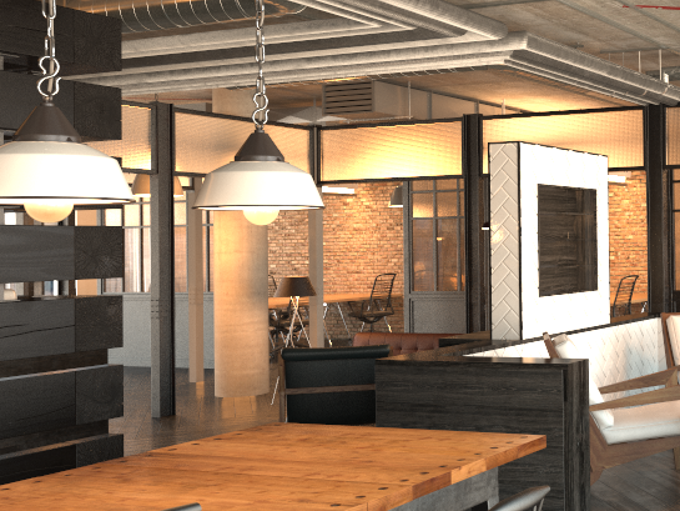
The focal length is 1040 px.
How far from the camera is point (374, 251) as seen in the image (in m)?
17.3

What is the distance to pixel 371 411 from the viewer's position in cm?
746

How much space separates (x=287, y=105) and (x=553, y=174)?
6247 mm

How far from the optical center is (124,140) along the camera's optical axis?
9981 millimetres

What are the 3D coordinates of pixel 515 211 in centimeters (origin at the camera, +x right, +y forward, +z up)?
(109, 678, 28)

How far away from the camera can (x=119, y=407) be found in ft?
21.6

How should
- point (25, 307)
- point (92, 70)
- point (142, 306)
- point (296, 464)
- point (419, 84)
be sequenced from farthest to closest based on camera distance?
point (142, 306)
point (419, 84)
point (92, 70)
point (25, 307)
point (296, 464)

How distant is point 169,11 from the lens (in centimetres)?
665

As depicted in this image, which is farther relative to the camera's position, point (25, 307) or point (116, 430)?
point (116, 430)

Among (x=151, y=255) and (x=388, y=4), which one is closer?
(x=388, y=4)

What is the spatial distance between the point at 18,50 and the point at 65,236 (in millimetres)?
976

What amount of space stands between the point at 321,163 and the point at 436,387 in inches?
245

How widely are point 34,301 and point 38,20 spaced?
1.45 m

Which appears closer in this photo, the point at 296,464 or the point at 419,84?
the point at 296,464

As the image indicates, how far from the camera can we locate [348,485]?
302 centimetres

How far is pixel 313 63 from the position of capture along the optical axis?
767cm

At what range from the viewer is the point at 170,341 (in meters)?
10.3

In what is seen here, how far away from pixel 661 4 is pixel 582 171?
1336 millimetres

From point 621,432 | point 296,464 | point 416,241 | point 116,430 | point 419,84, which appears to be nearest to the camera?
point 296,464

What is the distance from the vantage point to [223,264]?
11.3 m

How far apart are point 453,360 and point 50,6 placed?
3.34 meters

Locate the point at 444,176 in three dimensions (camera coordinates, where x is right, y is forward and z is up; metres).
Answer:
(1.01, 10.72, 0.79)

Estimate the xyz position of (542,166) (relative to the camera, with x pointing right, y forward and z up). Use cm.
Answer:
(130, 699, 59)
